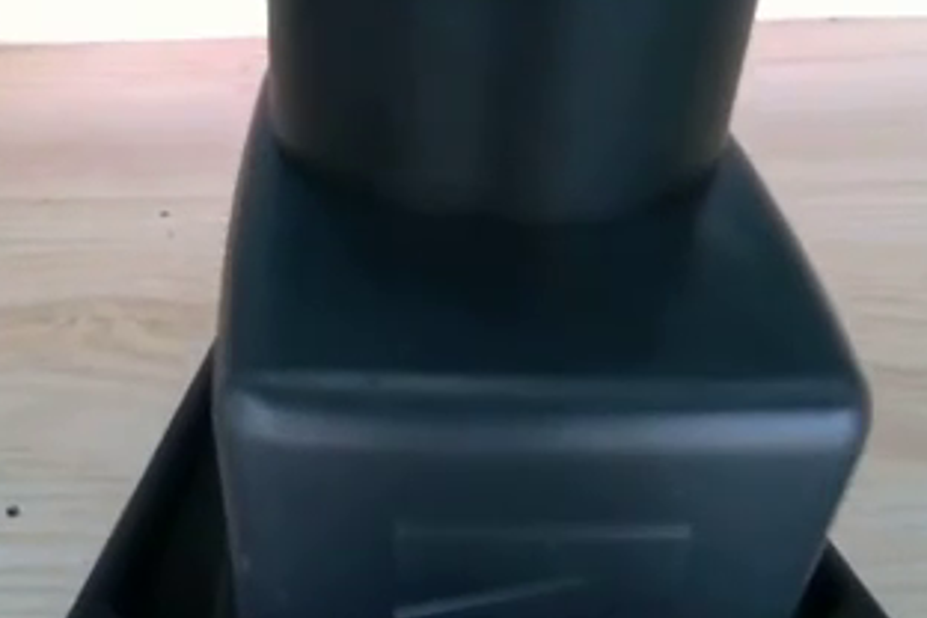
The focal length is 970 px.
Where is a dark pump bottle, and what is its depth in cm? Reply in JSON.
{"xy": [542, 399], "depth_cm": 5.5}
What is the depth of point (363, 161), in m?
0.066
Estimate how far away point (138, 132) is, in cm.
35.5
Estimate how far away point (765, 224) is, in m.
0.067
